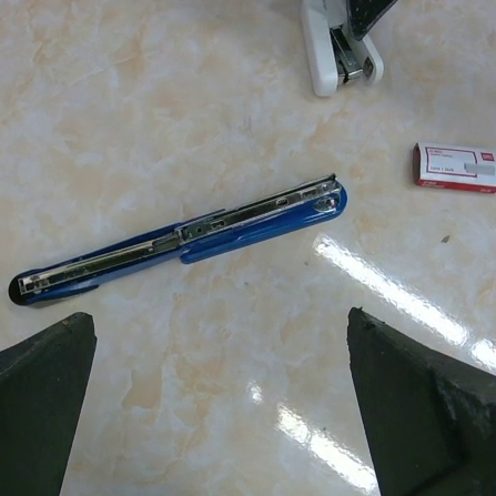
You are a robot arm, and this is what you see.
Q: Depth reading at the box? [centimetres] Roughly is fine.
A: 37 centimetres.
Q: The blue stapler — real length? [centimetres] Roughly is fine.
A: 29 centimetres.
